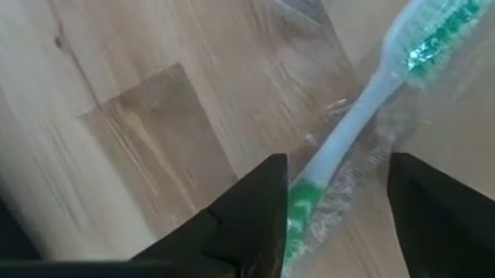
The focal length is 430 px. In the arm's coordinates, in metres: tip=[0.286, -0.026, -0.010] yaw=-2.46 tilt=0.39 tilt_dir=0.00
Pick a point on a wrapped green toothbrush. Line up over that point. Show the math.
Wrapped green toothbrush: at (389, 91)
Where the gripper would land: (346, 160)
Gap right in the picture ≈ 0.010 m
Gap up in the picture ≈ 0.019 m
Picture right, in the arm's axes = (cos(yaw), sin(yaw)) = (cos(-2.46), sin(-2.46)) = (-0.777, -0.630)
Picture up, in the arm's axes = (-sin(yaw), cos(yaw)) = (0.630, -0.777)
Move = gap right * picture right + gap up * picture up = 0.010 * (-0.777, -0.630) + 0.019 * (0.630, -0.777) = (0.004, -0.021) m
New position = tip + move = (0.286, -0.026) + (0.004, -0.021) = (0.290, -0.047) m
Distance to move = sqrt(0.004^2 + (-0.021)^2) = 0.021 m
Lined up before moving (within 0.02 m)? 0.021 >= 0.02, so no
